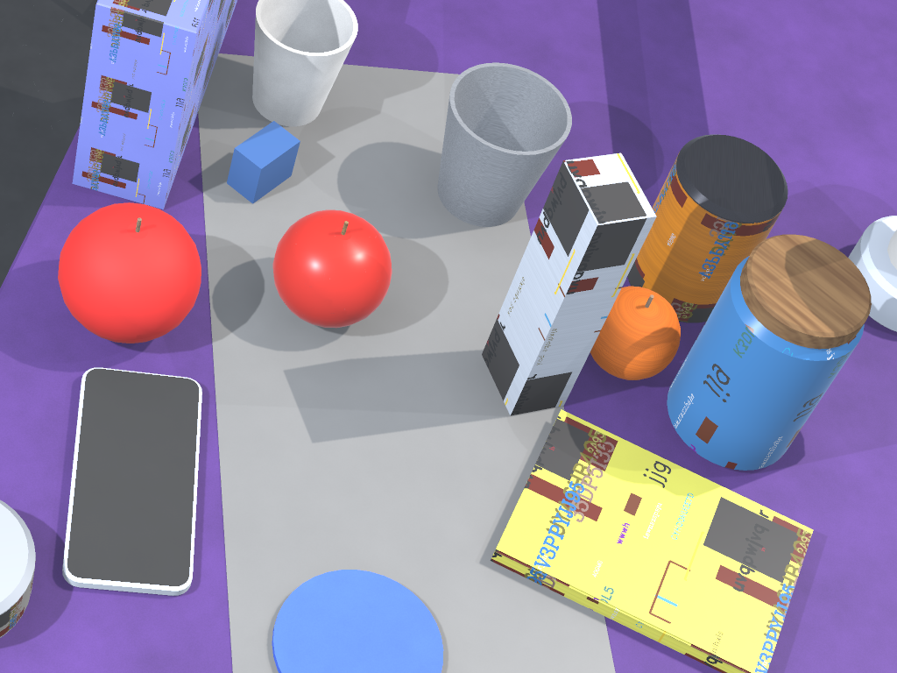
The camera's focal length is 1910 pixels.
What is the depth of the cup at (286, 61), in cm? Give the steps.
True size ≈ 5.8 cm
Opposite edges: (254, 60), (342, 64)
Apparent size = √((342 − 254)² + (64 − 60)²) = 88 px
Distance = focal length × true size / apparent size = 1910 × 5.8 / 88 = 125.9 cm
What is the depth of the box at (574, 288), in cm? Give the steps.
True size ≈ 6.1 cm
Opposite edges: (520, 265), (612, 304)
Apparent size = √((612 − 520)² + (304 − 265)²) = 100 px
Distance = focal length × true size / apparent size = 1910 × 6.1 / 100 = 116.5 cm
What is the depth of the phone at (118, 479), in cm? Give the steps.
True size ≈ 6.9 cm
Opposite edges: (72, 475), (196, 488)
Apparent size = √((196 − 72)² + (488 − 475)²) = 125 px
Distance = focal length × true size / apparent size = 1910 × 6.9 / 125 = 105.4 cm
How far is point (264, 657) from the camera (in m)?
1.036
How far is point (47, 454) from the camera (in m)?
1.082
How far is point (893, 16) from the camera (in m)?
1.519
